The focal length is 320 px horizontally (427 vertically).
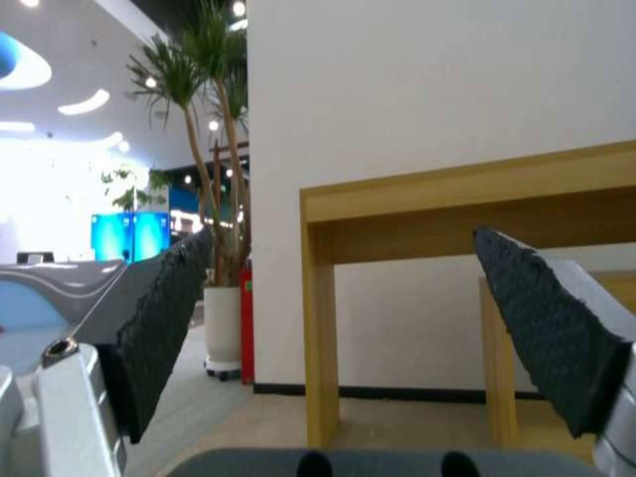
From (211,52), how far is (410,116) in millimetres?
1274

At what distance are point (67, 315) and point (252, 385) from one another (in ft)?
17.665

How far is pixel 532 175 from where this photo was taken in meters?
0.976

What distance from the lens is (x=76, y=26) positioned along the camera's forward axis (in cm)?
353.5

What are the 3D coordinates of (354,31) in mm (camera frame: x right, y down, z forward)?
(197, -852, 1754)

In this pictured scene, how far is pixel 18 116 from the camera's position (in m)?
4.898

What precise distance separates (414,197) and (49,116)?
6.129 metres

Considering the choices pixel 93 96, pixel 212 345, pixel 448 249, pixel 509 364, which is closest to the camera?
pixel 509 364

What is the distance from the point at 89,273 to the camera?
5.845 metres

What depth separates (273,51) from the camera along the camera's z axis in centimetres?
188.0

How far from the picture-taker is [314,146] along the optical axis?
1.801 metres

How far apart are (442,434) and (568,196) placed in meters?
0.779

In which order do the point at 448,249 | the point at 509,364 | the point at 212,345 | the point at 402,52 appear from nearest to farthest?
the point at 509,364 < the point at 448,249 < the point at 402,52 < the point at 212,345

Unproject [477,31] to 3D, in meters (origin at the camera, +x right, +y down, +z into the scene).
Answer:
(0.794, -0.776, 1.592)

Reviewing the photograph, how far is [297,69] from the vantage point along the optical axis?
1839 millimetres

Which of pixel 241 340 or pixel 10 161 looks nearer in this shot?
pixel 241 340

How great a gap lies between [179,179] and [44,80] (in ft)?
9.724

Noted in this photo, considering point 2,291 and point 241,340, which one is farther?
point 2,291

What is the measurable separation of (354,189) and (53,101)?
5526mm

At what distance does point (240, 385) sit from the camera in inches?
77.12

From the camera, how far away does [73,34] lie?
3.639m

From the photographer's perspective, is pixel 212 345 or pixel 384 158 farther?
pixel 212 345

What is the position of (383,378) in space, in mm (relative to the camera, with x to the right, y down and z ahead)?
(328, 539, 1627)
